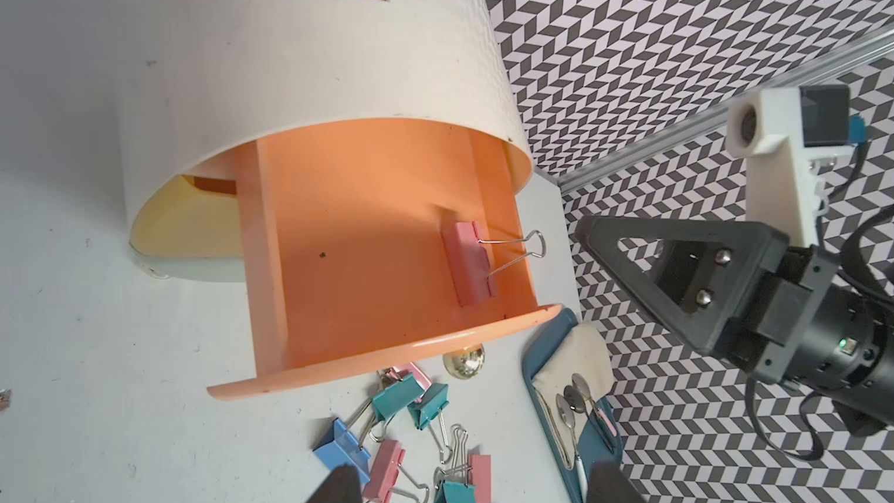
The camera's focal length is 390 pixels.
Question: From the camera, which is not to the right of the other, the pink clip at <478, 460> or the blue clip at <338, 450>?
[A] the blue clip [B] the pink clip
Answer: [A]

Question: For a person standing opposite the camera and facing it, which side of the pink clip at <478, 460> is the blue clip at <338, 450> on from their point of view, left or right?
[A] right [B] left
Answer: [A]

